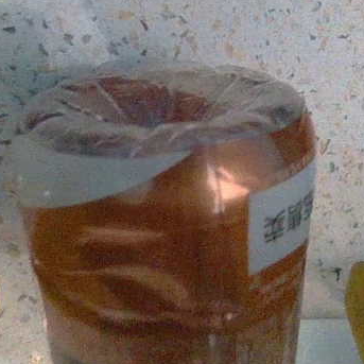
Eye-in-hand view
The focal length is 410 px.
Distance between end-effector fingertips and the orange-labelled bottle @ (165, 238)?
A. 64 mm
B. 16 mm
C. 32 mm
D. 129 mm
C.
